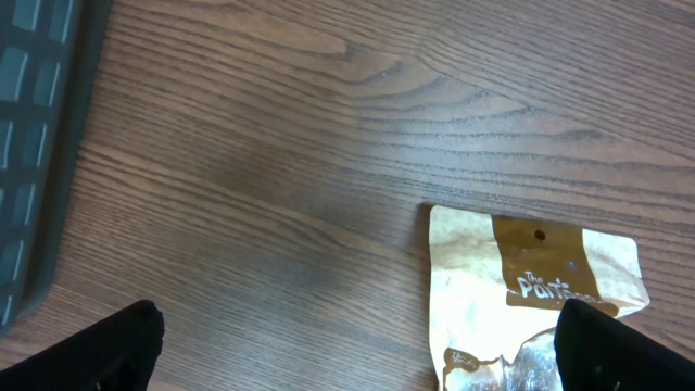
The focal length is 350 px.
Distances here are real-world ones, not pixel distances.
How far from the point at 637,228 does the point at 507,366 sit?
0.139 metres

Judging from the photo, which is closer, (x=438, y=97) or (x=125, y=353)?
(x=125, y=353)

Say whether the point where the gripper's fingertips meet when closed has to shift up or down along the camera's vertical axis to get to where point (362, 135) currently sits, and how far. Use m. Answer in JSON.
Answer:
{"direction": "up", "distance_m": 0.077}

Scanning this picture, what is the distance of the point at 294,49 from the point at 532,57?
0.541 ft

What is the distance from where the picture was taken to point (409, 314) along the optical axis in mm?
265

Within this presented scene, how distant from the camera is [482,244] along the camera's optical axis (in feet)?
0.816

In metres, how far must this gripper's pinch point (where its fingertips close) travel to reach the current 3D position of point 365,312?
0.178

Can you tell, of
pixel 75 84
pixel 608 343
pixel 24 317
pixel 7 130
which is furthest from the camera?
pixel 24 317

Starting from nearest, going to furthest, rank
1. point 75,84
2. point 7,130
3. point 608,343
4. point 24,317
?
point 608,343 → point 7,130 → point 75,84 → point 24,317

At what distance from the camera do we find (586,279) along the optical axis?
0.243 m

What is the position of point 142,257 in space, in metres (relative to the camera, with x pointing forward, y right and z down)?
(0.262, -0.155, 0.046)

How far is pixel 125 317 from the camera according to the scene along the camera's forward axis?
0.254 ft

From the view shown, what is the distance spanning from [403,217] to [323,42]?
0.443ft

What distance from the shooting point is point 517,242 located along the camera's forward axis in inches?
9.82

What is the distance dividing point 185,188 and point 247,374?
15.0 cm

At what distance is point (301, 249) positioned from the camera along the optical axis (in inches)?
10.23

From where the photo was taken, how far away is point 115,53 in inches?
9.65

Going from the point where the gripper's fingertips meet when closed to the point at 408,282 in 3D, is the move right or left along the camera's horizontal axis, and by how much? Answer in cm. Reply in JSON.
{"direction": "right", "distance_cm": 4.5}

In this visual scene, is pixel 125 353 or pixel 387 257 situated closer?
pixel 125 353

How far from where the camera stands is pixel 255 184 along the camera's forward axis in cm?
25.5

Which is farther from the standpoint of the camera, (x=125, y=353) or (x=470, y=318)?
(x=470, y=318)

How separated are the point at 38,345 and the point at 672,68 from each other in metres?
0.510

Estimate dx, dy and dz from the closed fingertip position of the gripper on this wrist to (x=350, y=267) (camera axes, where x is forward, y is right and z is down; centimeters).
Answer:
(16.6, 0.1, 1.9)

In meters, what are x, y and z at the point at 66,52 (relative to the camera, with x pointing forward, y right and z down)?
(0.203, -0.165, -0.084)

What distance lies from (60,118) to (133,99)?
0.045 m

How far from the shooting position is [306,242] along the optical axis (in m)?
0.259

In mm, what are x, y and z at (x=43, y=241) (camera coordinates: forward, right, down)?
(246, -216, 32)
